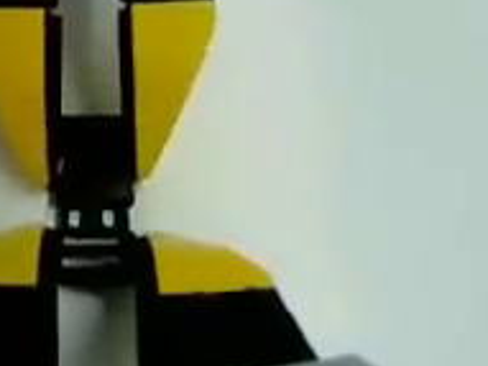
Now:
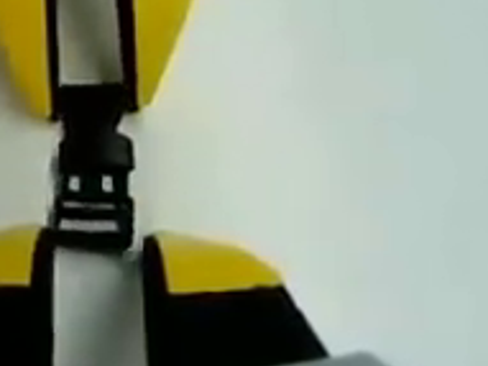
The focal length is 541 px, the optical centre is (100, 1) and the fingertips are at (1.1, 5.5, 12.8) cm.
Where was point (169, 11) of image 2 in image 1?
[174, 83]
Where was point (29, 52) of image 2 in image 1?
[24, 117]
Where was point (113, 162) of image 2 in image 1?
[114, 197]
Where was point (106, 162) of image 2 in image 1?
[106, 197]
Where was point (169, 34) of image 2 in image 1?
[173, 107]
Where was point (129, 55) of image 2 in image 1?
[129, 126]
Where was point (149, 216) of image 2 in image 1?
[146, 226]
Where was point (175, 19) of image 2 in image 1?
[179, 90]
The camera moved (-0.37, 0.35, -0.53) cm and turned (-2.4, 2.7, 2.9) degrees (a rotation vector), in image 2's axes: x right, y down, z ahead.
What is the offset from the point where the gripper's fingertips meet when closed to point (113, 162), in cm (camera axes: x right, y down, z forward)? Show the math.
In image 1: (114, 197)
Lens distortion: small
With the camera's turn undone = (114, 197) rotated by (2.4, -2.7, -2.9) degrees = (98, 171)
Disparity in x = 98 - 113 = -15 px
Pixels from centre = 98 - 100 = -2 px
Depth = (focal length * move right - pixels from centre * move ahead) / disparity = (541 * (-0.37) - (-2) * (-0.53)) / (-15) = (-200.17 - 1.06) / (-15) = -201.23 / (-15) = 13.4 cm
Right of the camera = (x - centre x) * depth / focal length = (113 - 100) * 13.4 / 541 = 0.3 cm
Down from the camera = (y - centre y) * depth / focal length = (162 - 1) * 13.4 / 541 = 4.0 cm
From the fingertips = (right, down, depth) - fingertips = (0.3, 4.0, 13.4) - (1.1, 5.5, 12.8) = (-0.8, -1.5, 0.6) cm
Between the fingers? maybe
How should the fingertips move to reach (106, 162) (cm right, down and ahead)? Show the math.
In image 1: (106, 197)
Lens distortion: too large to triangulate
Depth by eye: about 13.9 cm
Right of the camera: about 0.1 cm
Down from the camera: about 4.3 cm
From the fingertips = (right, down, depth) - fingertips = (0.1, 4.3, 13.9) - (1.1, 5.5, 12.8) = (-1.0, -1.2, 1.1) cm
Between the fingers? maybe
